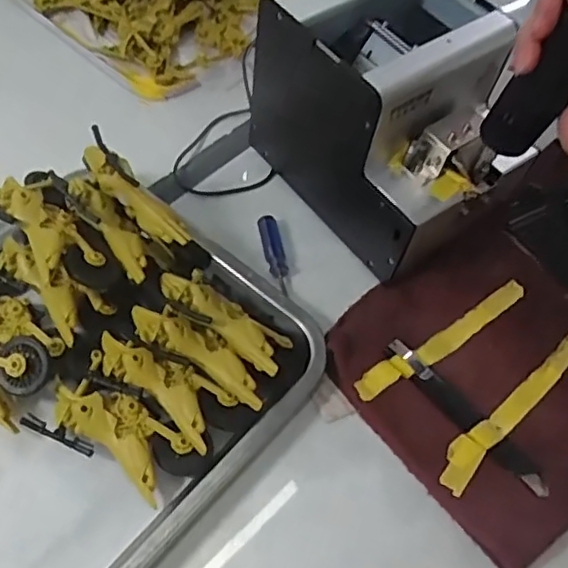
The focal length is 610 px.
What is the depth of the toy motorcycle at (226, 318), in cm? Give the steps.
Opposite edges: (161, 277), (273, 355)
Real span: about 9.5 cm
Span in the image = sqrt((273 - 161)^2 + (355 - 277)^2) = 136 px
Depth = focal length * real span / span in the image = 610 * 9.5 / 136 = 42.6 cm
